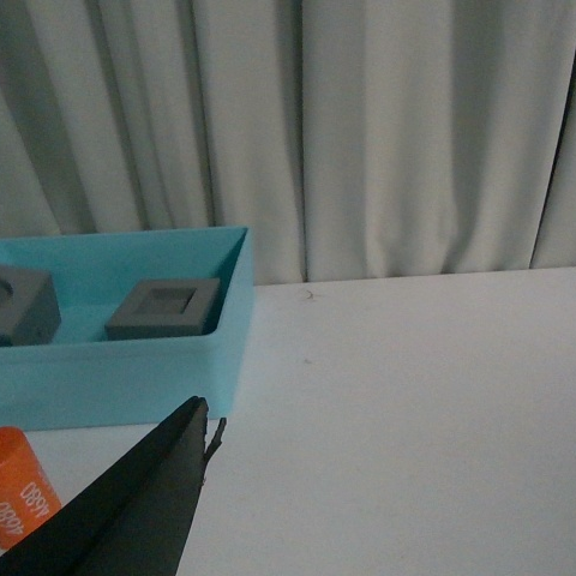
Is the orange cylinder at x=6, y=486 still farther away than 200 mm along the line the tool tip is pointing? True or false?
false

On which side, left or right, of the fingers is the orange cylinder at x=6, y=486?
left

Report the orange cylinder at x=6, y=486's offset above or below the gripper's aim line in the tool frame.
205 mm down

